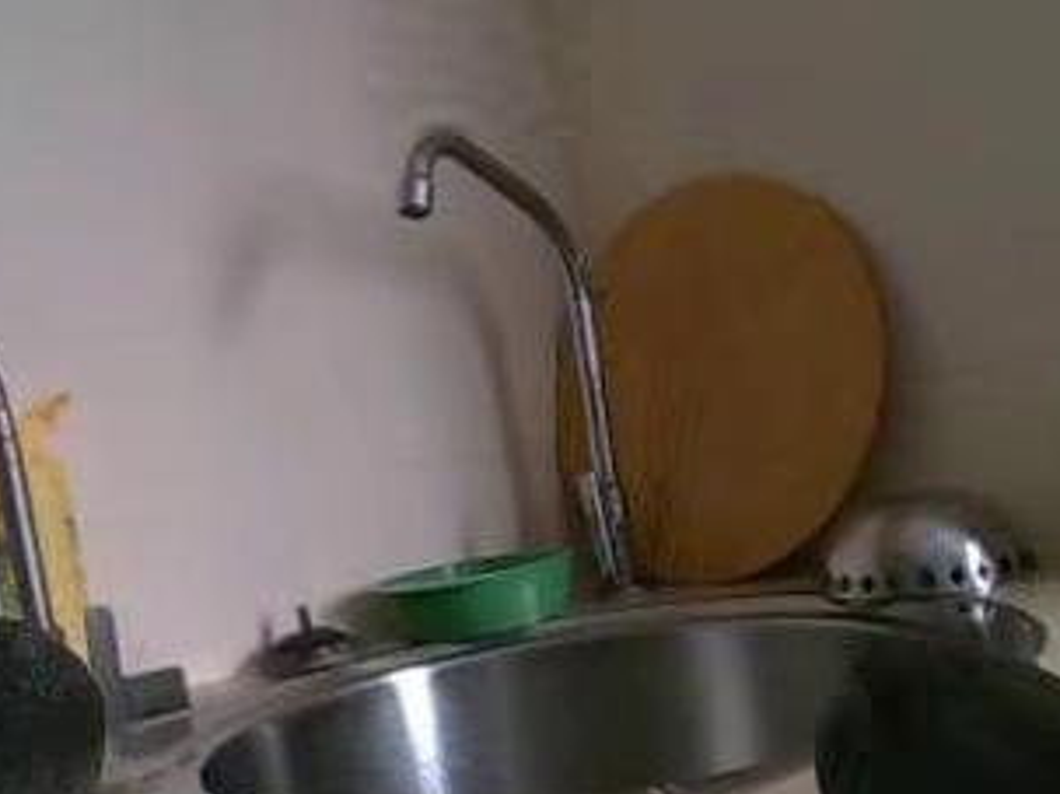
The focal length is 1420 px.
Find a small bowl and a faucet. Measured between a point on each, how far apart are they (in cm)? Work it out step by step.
Small bowl: at (488, 596), depth ≈ 91.2 cm
Faucet: at (442, 145), depth ≈ 84.5 cm
Offset in the image plane ≈ 27.4 cm
Depth offset = 91.2 - 84.5 = 6.7 cm
Total distance = √(offset in the image plane² + depth offset²) = √(27.4² + 6.7²) = 28.2 cm
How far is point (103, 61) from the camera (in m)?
0.901
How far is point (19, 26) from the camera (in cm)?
87.5
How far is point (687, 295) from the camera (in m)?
1.002
